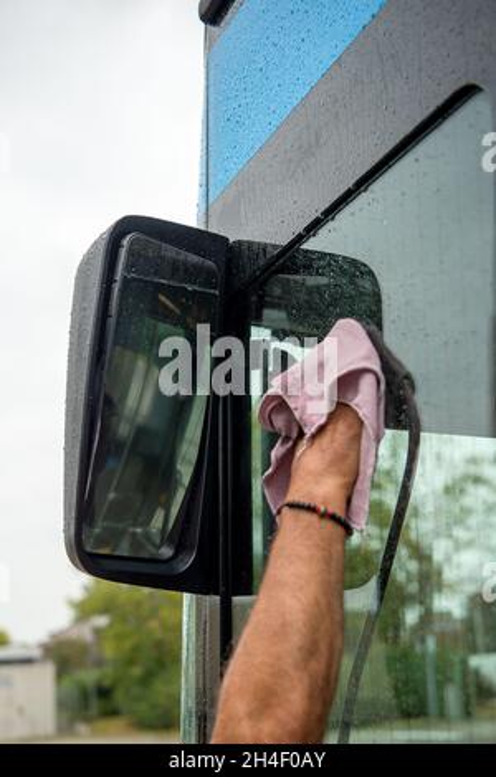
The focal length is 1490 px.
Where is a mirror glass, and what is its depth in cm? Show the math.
Pixel: (149, 400)
Opposite edges: (129, 556), (169, 248)
Size in pixels = √((169 − 129)² + (556 − 248)²) = 311 px
Real size ≈ 34.6 cm
Depth = focal length × real size ÷ size in pixels = 1490 × 34.6 ÷ 311 = 165.8 cm
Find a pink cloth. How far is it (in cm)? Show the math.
Pixel: (316, 404)
Opposite edges: (303, 498), (351, 319)
Size in pixels = √((351 − 303)² + (498 − 319)²) = 185 px
Real size ≈ 17.9 cm
Depth = focal length × real size ÷ size in pixels = 1490 × 17.9 ÷ 185 = 144.2 cm
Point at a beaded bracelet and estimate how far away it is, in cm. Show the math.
Pixel: (318, 513)
Opposite edges: (281, 505), (351, 526)
Size in pixels = √((351 − 281)² + (526 − 505)²) = 73 px
Real size ≈ 6.7 cm
Depth = focal length × real size ÷ size in pixels = 1490 × 6.7 ÷ 73 = 136.8 cm
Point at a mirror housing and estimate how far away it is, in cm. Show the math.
Pixel: (151, 429)
Opposite edges: (124, 581), (224, 237)
Size in pixels = √((224 − 124)² + (581 − 237)²) = 358 px
Real size ≈ 39.9 cm
Depth = focal length × real size ÷ size in pixels = 1490 × 39.9 ÷ 358 = 166.1 cm
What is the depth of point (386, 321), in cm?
147.5
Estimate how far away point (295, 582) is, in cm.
135.4
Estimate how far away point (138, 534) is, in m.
1.638
